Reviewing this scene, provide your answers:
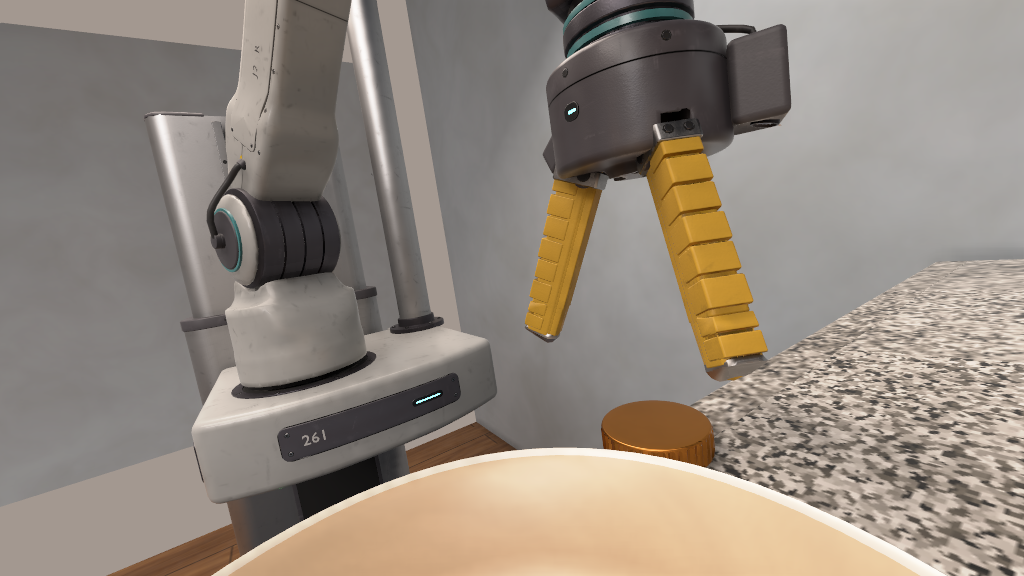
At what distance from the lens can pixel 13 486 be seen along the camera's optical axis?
224.2cm

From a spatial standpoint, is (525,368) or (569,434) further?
(525,368)

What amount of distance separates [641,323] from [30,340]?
3.42 m

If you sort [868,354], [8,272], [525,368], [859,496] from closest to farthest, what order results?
1. [859,496]
2. [868,354]
3. [525,368]
4. [8,272]

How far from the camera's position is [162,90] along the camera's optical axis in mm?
2559

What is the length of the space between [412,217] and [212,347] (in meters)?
0.34

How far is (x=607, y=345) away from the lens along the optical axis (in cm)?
129.7

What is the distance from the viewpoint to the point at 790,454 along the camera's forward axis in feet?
0.63

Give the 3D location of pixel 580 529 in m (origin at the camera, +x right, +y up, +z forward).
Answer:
(0.021, -0.074, 0.118)

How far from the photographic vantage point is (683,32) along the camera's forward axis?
0.16 m

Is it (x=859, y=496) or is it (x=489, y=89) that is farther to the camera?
(x=489, y=89)

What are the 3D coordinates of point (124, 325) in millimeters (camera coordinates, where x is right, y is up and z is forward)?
(-2499, -242, 2480)

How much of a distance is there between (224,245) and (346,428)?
0.22 metres

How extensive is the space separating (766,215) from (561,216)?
79.8 centimetres

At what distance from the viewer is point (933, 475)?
0.16 meters

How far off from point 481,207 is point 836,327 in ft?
5.24

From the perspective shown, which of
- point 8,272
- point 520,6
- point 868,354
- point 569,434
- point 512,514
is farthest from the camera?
point 8,272

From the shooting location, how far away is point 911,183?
24.90 inches

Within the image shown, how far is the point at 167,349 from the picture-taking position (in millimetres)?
2594

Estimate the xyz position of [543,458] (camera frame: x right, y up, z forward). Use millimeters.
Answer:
(10, -55, 125)

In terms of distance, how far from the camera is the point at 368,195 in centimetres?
326.7

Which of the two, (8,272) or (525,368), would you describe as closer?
(525,368)

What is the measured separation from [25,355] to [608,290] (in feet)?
10.99
